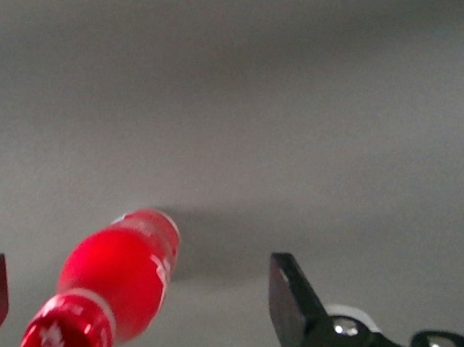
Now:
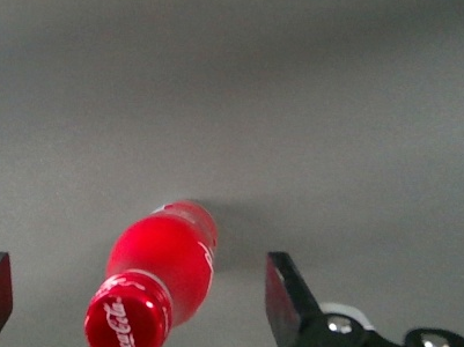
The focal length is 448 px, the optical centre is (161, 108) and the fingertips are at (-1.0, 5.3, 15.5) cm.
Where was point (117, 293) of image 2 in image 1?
[54, 316]
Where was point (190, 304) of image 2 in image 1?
[139, 320]
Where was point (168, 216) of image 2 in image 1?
[122, 229]
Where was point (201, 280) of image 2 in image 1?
[152, 296]
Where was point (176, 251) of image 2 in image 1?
[125, 267]
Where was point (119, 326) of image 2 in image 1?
out of view
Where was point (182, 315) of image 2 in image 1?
[130, 331]
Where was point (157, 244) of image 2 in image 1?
[106, 260]
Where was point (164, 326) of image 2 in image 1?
out of view
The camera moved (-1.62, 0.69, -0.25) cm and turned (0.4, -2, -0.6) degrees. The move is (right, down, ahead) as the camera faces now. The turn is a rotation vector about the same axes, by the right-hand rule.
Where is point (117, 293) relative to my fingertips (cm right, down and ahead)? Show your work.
Same point in image 1: (54, 316)
Lens distortion: small
Without the rotation = (54, 316) rotated by (-0.4, 2, 0.6) degrees = (68, 317)
Disparity in x = 68 - 117 = -49 px
Pixels from centre = 68 - 161 = -93 px
Depth = (focal length * move right - pixels from centre * move ahead) / disparity = (448 * (-1.62) - (-93) * (-0.25)) / (-49) = (-725.76 - 23.25) / (-49) = -749.01 / (-49) = 15.3 cm
Right of the camera = (x - centre x) * depth / focal length = (117 - 161) * 15.3 / 448 = -1.5 cm
Down from the camera = (y - centre y) * depth / focal length = (293 - 108) * 15.3 / 448 = 6.3 cm
Offset = (right, down, depth) - fingertips = (-1.5, 6.3, 15.3) - (-1.0, 5.3, 15.5) = (-0.5, 1.0, -0.2) cm
Would closing now pinch that exact spot? maybe
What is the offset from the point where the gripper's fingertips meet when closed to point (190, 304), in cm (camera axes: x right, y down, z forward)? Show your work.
Same point in image 1: (139, 320)
Lens distortion: small
Without the rotation = (139, 320) rotated by (-0.4, 2, 0.6) degrees = (152, 323)
Disparity in x = 152 - 190 = -38 px
Pixels from centre = 152 - 161 = -9 px
Depth = (focal length * move right - pixels from centre * move ahead) / disparity = (448 * (-1.62) - (-9) * (-0.25)) / (-38) = (-725.76 - 2.25) / (-38) = -728.01 / (-38) = 19.2 cm
Right of the camera = (x - centre x) * depth / focal length = (190 - 161) * 19.2 / 448 = 1.2 cm
Down from the camera = (y - centre y) * depth / focal length = (304 - 108) * 19.2 / 448 = 8.4 cm
Offset = (right, down, depth) - fingertips = (1.2, 8.4, 19.2) - (-1.0, 5.3, 15.5) = (2.2, 3.1, 3.7) cm
Would closing now pinch that exact spot? no
